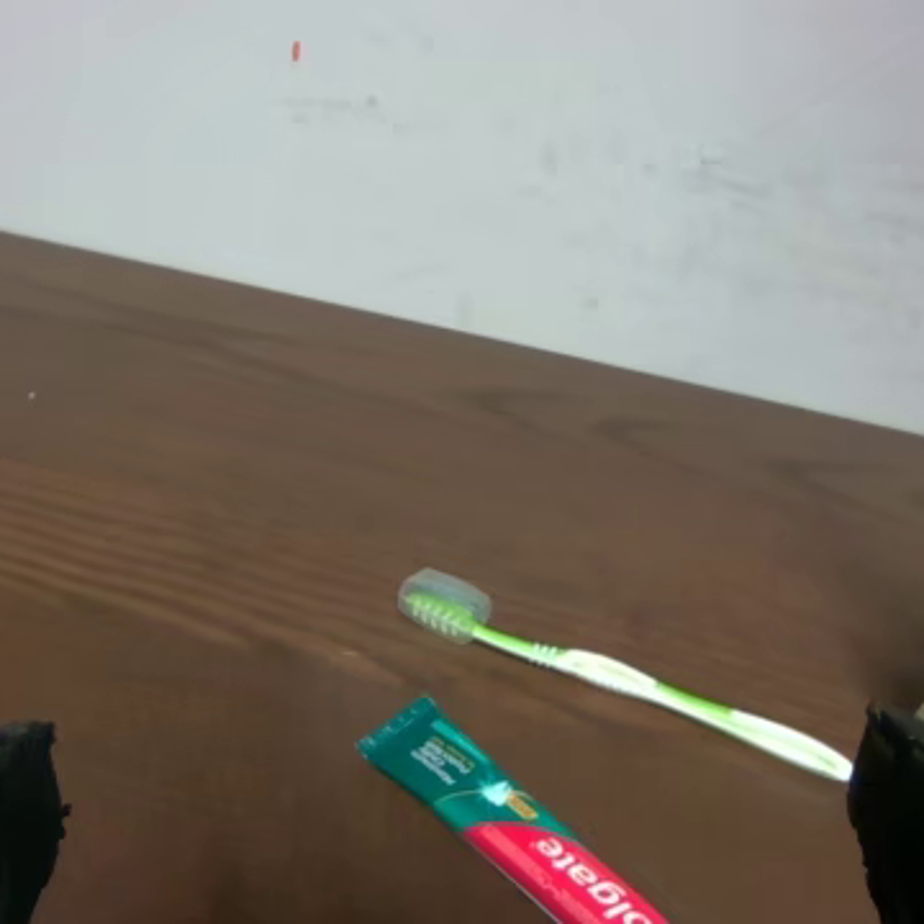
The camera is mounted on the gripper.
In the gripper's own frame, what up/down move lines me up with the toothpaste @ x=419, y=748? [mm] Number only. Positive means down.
145
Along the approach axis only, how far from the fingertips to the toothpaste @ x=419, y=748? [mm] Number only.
146
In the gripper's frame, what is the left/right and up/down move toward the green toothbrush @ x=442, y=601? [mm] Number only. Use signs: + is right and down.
(2, 137)
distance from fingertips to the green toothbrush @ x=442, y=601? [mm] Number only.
261
